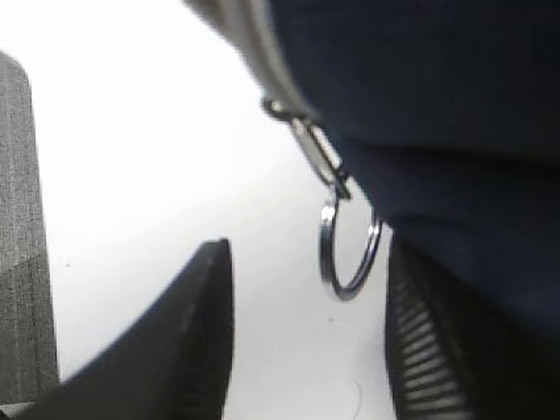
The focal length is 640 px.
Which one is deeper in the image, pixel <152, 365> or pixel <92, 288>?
The more distant is pixel <92, 288>.
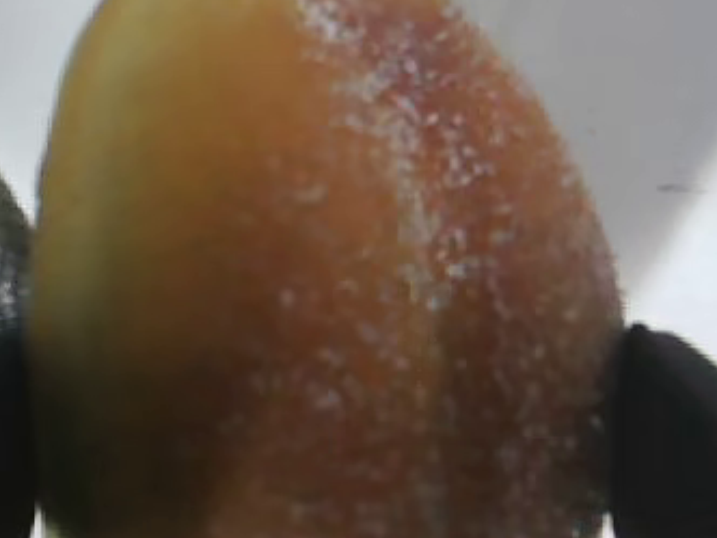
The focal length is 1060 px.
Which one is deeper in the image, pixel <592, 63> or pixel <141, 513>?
The more distant is pixel <592, 63>.
